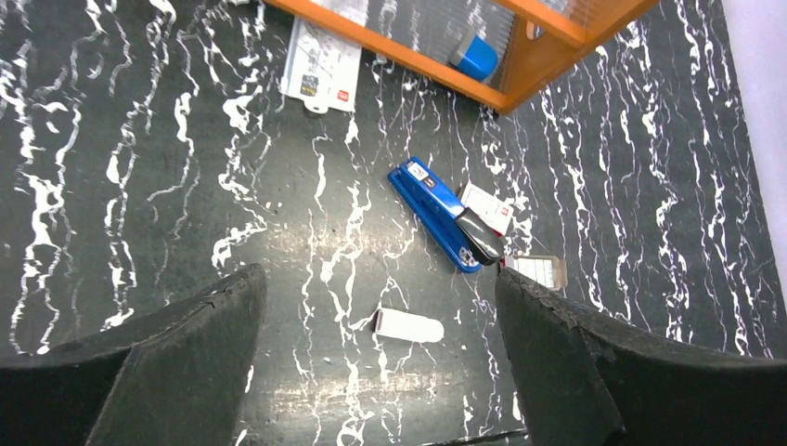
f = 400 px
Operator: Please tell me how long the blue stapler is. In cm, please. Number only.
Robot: 14.1
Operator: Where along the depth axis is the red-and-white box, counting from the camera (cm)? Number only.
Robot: 48.3
